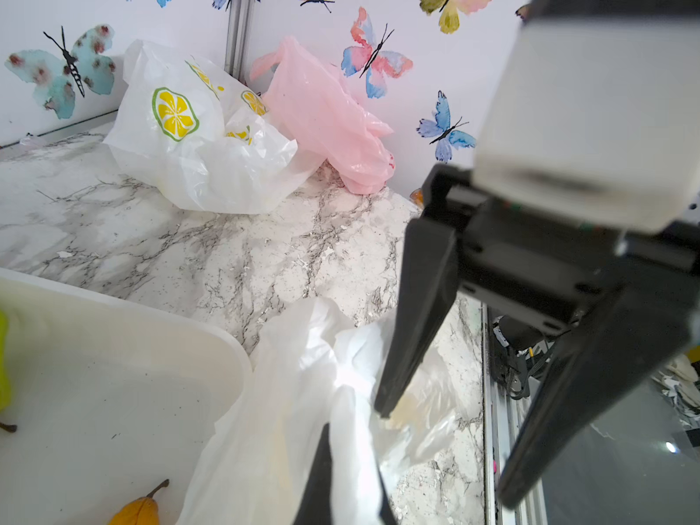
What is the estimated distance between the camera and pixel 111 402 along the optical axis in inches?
9.98

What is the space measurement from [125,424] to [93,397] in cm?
3.7

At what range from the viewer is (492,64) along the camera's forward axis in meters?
0.593

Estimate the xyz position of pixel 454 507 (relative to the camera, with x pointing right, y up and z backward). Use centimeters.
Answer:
(12.0, -26.4, -34.0)

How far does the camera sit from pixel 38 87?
37.1 centimetres

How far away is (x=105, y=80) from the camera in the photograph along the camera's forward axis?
447 mm

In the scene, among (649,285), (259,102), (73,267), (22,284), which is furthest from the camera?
(259,102)

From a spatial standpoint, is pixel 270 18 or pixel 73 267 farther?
pixel 270 18

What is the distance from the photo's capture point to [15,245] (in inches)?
11.52

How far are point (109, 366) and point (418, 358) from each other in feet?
1.004

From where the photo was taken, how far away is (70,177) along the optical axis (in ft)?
1.193

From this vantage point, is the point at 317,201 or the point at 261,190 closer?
the point at 261,190

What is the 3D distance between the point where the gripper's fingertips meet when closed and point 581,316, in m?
0.088

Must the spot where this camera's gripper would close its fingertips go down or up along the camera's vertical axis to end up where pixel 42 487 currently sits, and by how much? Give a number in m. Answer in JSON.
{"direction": "down", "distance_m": 0.105}

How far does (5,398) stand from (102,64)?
0.452 m

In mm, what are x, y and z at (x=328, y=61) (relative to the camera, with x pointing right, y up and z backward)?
(-50, 429, -677)

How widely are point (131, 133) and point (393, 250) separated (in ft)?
1.433

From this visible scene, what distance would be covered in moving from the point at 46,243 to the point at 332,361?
383 mm

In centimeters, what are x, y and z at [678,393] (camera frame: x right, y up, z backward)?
(73.2, -27.5, -68.5)

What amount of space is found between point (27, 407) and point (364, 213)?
1.705 ft

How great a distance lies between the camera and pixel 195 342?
0.875 feet

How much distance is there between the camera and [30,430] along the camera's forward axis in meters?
0.220

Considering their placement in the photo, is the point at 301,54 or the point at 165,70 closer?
the point at 165,70

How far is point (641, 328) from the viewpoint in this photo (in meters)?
0.085

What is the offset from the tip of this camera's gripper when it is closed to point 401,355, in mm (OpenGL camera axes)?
(23, 20, -14)

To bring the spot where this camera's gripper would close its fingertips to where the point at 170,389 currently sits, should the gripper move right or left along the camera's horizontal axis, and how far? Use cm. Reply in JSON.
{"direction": "left", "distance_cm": 17.3}

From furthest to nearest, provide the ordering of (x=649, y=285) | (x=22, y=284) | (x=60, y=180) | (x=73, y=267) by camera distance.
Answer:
(x=60, y=180) > (x=73, y=267) > (x=22, y=284) > (x=649, y=285)
